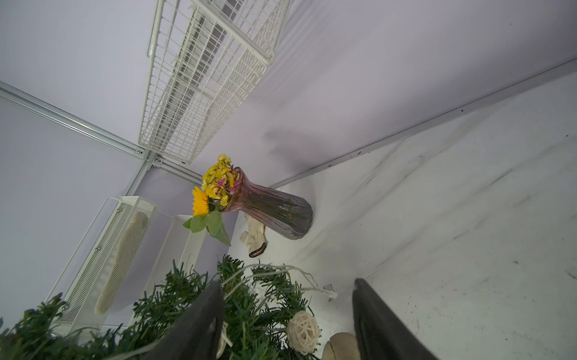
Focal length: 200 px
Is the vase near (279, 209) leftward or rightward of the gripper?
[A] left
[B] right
A
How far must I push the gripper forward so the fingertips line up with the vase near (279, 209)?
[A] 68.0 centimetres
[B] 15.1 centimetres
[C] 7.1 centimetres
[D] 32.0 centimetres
D
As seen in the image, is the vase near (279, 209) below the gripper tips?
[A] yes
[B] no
B
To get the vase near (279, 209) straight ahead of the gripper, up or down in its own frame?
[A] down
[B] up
A
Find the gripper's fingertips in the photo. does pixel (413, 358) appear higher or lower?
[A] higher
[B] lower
B
